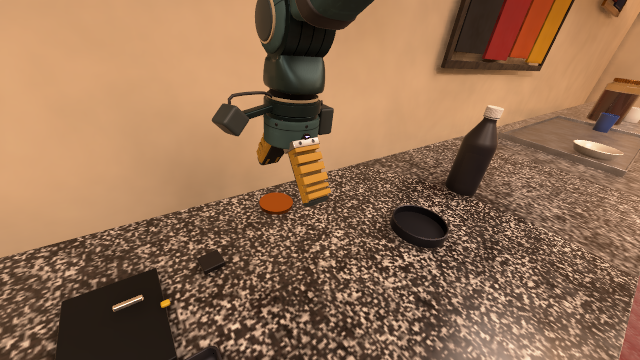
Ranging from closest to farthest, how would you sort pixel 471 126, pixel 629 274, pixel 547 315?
1. pixel 547 315
2. pixel 629 274
3. pixel 471 126

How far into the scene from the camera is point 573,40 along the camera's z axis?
2.136 metres

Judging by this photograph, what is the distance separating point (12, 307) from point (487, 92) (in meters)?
2.069

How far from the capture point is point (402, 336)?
0.327 m

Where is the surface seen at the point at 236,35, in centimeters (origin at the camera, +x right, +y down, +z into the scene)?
(-20.7, -35.8, 63.0)

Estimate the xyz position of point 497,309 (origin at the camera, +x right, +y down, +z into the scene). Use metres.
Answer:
(0.262, 0.191, 0.375)

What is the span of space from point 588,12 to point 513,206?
2598 millimetres

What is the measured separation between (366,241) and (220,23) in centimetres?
59.3

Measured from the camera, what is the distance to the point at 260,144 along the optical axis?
0.377 meters

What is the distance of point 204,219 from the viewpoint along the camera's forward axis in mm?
480

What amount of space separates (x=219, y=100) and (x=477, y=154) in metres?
0.660

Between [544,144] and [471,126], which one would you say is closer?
[544,144]

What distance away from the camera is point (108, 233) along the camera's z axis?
1.398 ft

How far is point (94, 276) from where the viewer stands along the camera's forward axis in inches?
14.00

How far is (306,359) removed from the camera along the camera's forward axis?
29.3 cm

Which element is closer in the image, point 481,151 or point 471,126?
point 481,151

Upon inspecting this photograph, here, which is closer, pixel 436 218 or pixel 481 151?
pixel 436 218

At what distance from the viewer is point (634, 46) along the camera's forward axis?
317.3cm

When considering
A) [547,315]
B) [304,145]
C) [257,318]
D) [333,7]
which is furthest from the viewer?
[547,315]

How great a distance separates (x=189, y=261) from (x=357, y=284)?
0.857 feet

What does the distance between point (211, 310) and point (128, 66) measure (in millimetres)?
528

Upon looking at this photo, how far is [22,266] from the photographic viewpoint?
358mm

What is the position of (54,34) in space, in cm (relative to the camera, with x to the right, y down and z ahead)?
(-47.7, -26.2, 45.8)
